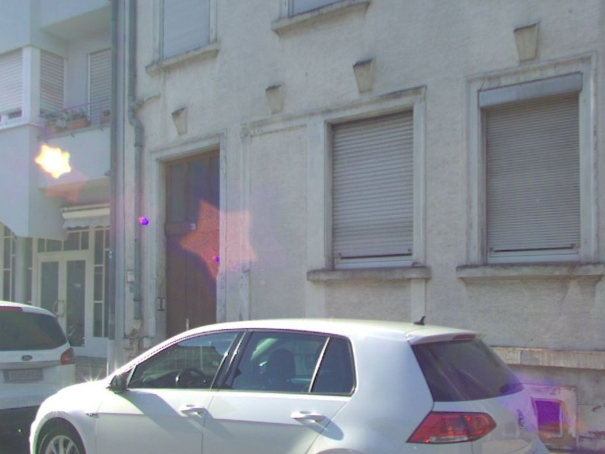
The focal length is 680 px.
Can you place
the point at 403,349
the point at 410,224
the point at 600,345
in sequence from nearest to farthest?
the point at 403,349 < the point at 600,345 < the point at 410,224

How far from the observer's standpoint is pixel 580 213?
6807 millimetres

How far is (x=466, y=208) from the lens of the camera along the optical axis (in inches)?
290

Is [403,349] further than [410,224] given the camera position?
No

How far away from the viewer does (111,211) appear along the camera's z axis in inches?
421

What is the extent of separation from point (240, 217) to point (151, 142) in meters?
2.16

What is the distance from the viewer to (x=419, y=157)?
7.75 m

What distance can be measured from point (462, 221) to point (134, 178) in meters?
5.42

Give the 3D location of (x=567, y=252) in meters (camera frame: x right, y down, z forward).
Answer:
(2.63, 0.25, 6.86)

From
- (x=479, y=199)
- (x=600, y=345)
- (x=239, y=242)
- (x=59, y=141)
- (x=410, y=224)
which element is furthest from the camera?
(x=59, y=141)

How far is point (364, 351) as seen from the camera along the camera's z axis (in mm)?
3910

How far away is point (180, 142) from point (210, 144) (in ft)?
1.66

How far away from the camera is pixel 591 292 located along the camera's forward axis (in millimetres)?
6523

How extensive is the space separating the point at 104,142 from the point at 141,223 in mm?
1608

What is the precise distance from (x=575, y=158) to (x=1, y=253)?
12545mm

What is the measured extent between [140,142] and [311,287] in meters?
3.84

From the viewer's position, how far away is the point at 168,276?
10.3 meters

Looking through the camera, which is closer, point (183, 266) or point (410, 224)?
point (410, 224)

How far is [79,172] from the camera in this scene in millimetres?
11370

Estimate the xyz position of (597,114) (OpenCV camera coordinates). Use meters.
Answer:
(2.79, -1.02, 6.65)

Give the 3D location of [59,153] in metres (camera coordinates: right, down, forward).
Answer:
(-4.12, -1.21, 11.64)

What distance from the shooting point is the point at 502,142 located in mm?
7316

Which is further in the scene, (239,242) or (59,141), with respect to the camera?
(59,141)
